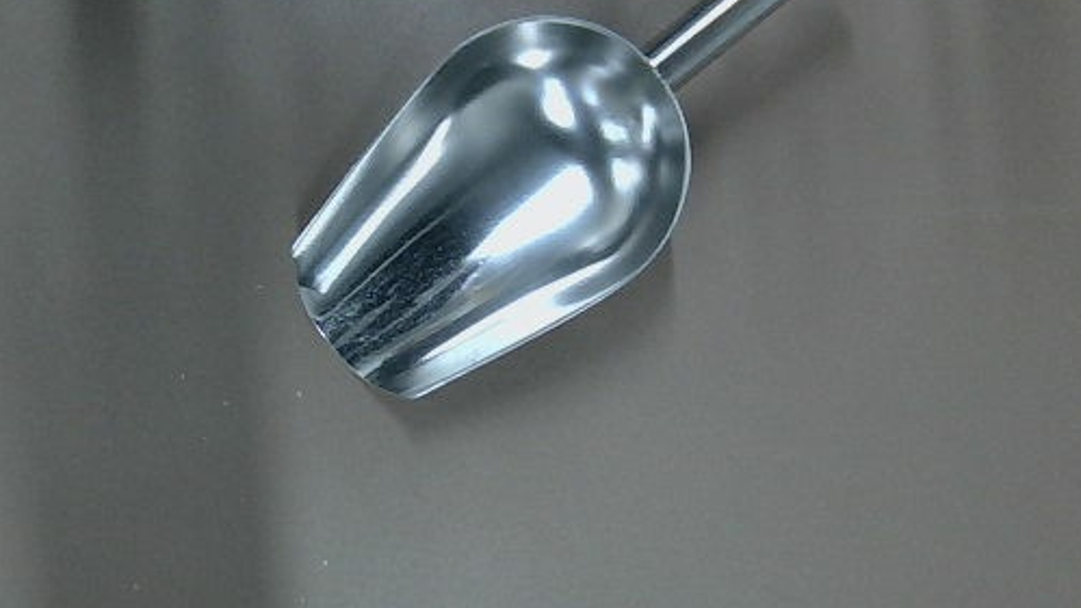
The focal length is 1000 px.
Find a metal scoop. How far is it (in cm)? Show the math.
Position in the image: (518, 193)
Edge pixels: (512, 22), (685, 185)
Size in the image = √((685 − 512)² + (185 − 22)²) = 238 px
True size ≈ 7.9 cm
Depth = focal length × true size / size in the image = 1000 × 7.9 / 238 = 33.2 cm
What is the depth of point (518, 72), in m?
0.337
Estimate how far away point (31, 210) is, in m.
0.369
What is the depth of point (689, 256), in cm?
37.1
